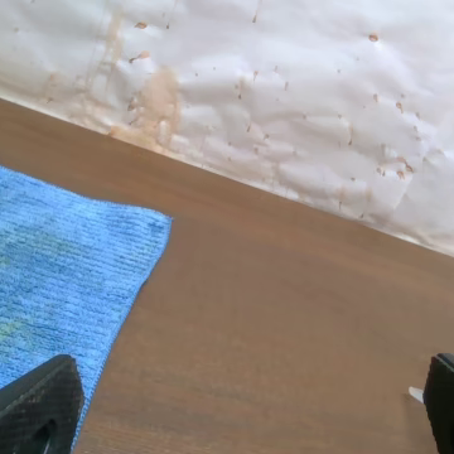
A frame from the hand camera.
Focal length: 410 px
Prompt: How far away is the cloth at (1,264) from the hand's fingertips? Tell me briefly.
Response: 29.5cm in a straight line.

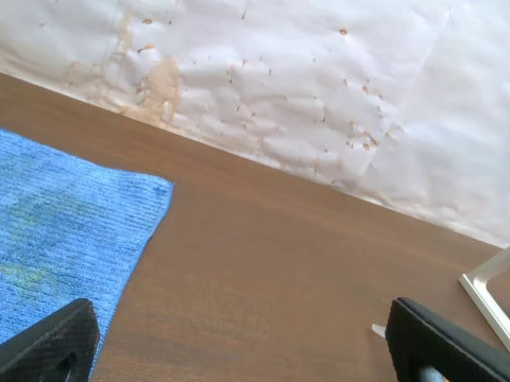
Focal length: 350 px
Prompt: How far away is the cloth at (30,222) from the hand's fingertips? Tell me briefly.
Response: 29.5cm in a straight line.

